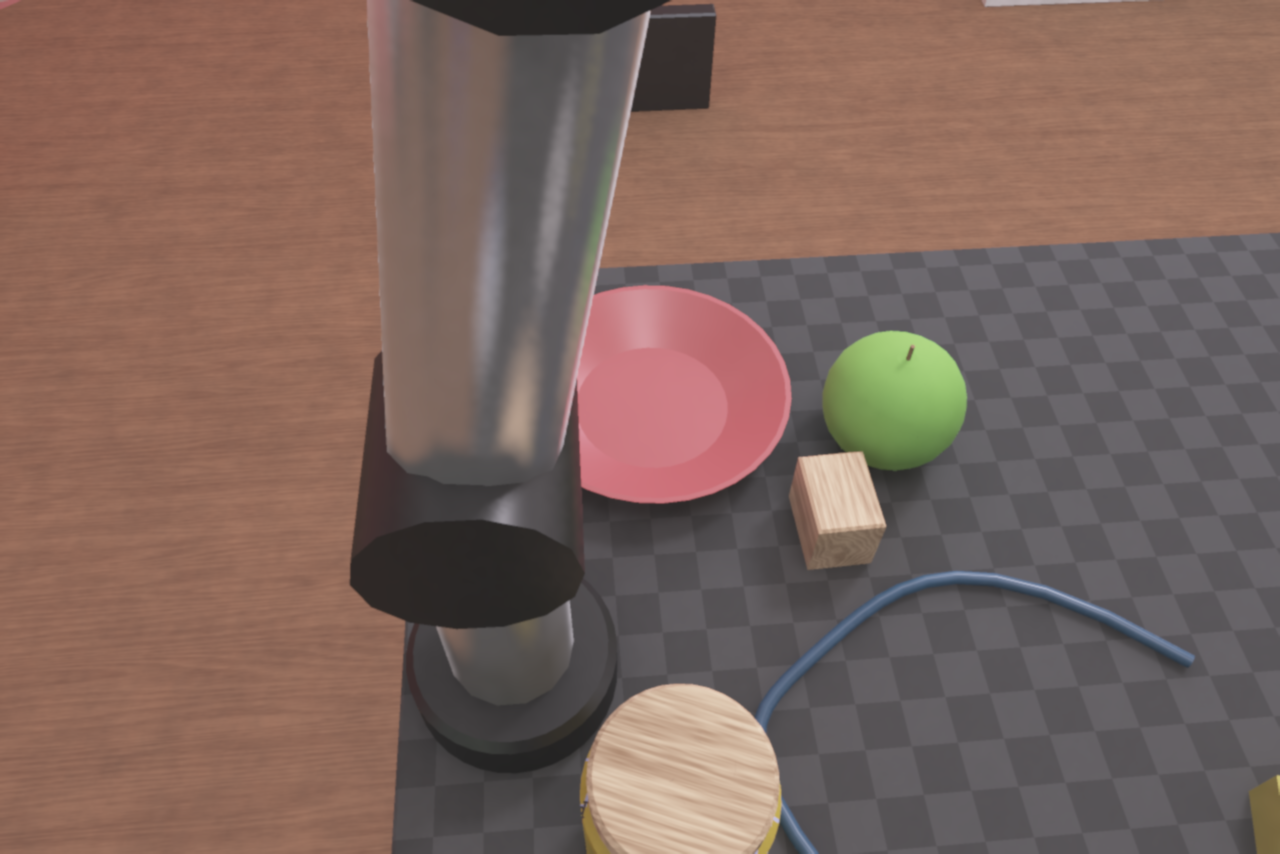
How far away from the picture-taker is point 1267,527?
534mm

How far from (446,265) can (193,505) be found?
1511 mm

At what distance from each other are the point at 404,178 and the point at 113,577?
4.957ft

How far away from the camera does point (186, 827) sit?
50.28 inches

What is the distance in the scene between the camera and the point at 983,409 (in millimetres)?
579

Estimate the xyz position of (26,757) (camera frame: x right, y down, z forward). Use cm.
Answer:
(-83.1, 44.8, 132.8)

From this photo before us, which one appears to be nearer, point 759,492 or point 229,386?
point 759,492

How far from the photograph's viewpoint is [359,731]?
1.35 meters

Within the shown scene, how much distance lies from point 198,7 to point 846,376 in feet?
8.04

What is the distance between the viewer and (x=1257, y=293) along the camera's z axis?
639 millimetres

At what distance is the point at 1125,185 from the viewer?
2.05 meters

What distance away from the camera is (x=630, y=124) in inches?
84.86

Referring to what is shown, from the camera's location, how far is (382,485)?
0.30 metres

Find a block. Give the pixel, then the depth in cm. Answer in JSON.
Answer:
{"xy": [836, 510], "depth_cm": 49.0}

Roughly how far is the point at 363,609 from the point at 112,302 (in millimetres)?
841

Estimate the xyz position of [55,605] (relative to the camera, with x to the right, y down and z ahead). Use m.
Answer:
(-0.871, 0.266, 1.461)

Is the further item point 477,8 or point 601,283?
point 601,283

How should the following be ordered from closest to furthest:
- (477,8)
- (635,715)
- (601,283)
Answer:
(477,8) < (635,715) < (601,283)
